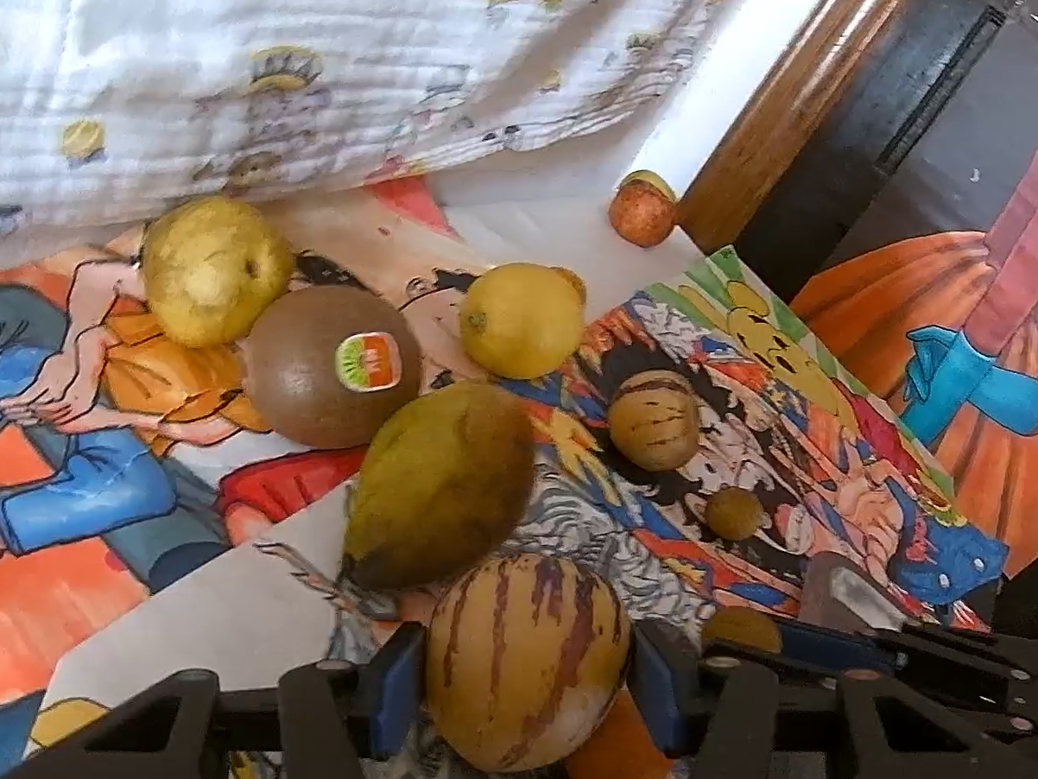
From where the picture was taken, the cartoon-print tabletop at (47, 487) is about 14 centimeters away.
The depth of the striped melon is 12 centimeters.
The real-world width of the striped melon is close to 4 centimeters.
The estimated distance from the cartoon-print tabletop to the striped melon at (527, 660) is 13 centimeters.
